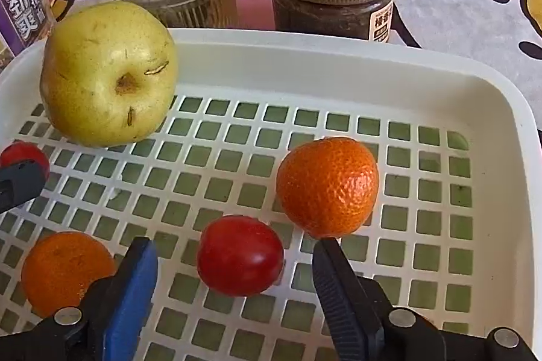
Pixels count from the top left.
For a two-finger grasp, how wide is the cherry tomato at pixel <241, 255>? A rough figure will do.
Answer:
3 cm.
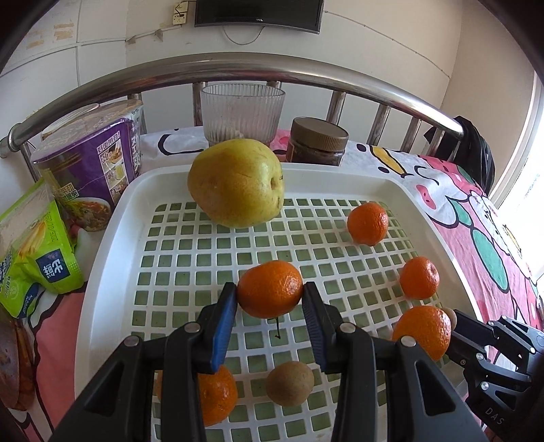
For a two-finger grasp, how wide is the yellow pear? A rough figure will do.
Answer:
7 cm.
